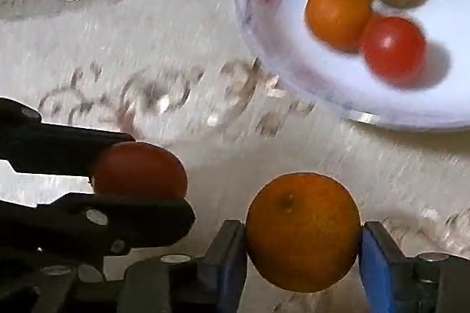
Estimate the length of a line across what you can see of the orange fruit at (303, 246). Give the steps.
True size: about 3.1 cm
Edge pixels: (303, 172), (303, 292)
Size in the image = 292 - 172 = 120 px
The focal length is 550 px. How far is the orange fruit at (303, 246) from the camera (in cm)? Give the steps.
Depth = focal length * true size / size in the image = 550 * 3.1 / 120 = 14.2 cm
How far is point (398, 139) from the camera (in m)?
0.22
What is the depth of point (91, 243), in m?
0.13
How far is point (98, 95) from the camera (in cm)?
27.3
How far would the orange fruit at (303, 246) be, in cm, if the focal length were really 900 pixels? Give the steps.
Depth = focal length * true size / size in the image = 900 * 3.1 / 120 = 23.2 cm
